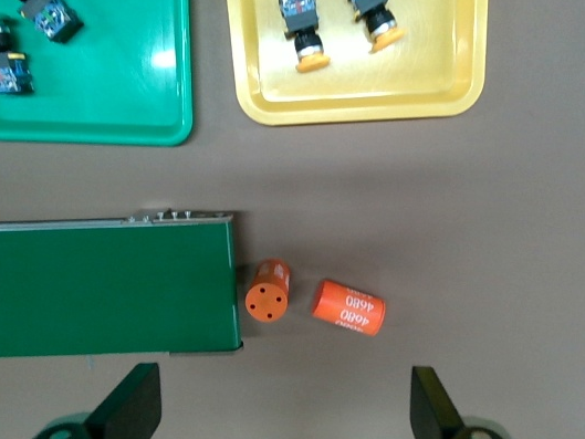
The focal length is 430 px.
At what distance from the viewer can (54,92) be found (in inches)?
19.36

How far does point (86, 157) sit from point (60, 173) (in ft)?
0.12

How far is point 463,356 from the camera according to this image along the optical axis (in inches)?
21.87

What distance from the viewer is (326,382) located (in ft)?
1.88

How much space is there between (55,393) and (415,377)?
606mm

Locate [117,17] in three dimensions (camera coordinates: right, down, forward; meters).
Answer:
(-0.187, -0.217, 0.468)

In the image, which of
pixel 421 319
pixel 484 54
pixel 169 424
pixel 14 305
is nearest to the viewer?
pixel 484 54

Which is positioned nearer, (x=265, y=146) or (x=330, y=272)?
(x=265, y=146)

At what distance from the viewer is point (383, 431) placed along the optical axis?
0.59 m

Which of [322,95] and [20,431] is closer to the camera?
[322,95]

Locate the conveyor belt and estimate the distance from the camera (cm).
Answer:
(94, 285), 47.3 cm

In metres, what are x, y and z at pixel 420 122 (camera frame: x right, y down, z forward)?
(0.147, -0.111, 0.481)

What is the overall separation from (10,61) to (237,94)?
9.22 inches

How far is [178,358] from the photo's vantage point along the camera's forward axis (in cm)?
57.2

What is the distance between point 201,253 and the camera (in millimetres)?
462

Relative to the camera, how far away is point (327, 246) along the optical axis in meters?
0.52

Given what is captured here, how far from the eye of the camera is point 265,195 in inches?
20.11

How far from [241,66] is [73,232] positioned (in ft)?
0.81
